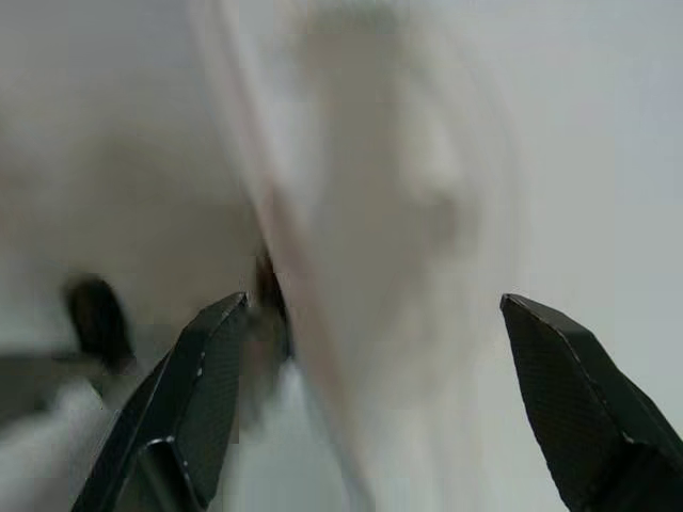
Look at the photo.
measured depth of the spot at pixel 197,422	0.073 meters.
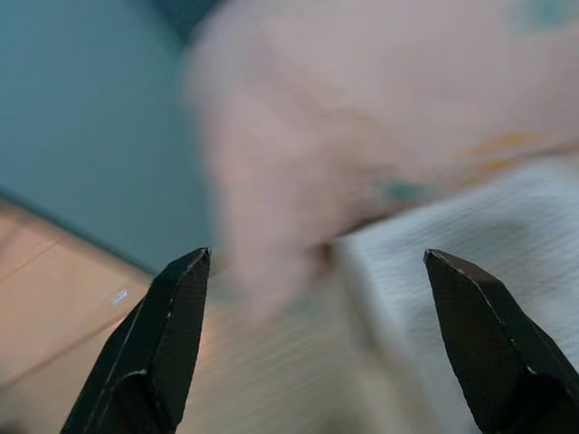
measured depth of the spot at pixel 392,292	0.216 meters.
